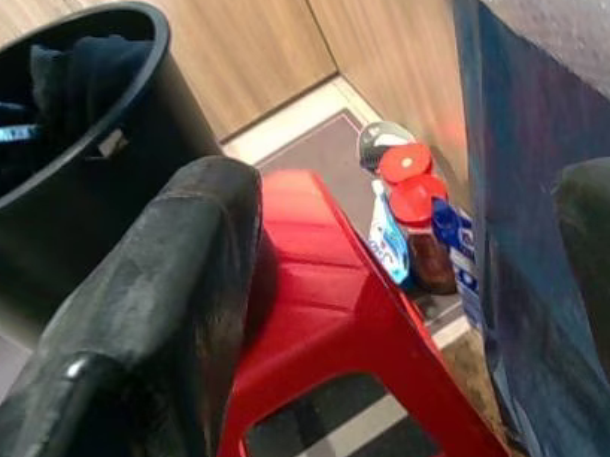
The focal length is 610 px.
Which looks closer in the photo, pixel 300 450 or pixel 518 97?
pixel 518 97

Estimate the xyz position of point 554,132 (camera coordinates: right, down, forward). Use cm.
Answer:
(14.4, -5.5, 33.3)

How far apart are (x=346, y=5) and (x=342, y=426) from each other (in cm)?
77.1

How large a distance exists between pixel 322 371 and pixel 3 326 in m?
0.26

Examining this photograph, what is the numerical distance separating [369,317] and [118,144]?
286 millimetres

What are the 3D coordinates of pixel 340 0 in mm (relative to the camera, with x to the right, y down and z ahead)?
(73, -462, 1193)

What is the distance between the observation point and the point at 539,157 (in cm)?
37.0

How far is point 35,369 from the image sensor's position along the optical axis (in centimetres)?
6.1

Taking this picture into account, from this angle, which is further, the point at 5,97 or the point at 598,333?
the point at 5,97

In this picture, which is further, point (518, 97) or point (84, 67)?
point (84, 67)

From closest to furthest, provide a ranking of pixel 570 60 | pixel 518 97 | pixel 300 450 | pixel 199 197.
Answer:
pixel 199 197
pixel 570 60
pixel 518 97
pixel 300 450

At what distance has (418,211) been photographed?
1015mm

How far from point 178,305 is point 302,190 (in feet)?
2.24

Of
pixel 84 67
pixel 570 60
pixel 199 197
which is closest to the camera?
pixel 199 197

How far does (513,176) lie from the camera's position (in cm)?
42.2

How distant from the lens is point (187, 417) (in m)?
0.07

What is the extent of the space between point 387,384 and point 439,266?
1.434 ft

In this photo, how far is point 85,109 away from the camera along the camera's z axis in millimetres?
495

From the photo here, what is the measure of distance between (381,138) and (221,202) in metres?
1.24

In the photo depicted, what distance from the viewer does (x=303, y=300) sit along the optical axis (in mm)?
603

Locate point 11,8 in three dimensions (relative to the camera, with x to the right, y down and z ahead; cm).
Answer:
(-61.7, -46.5, 129.8)

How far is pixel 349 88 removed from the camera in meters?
1.53

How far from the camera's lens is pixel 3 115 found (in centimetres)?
54.7
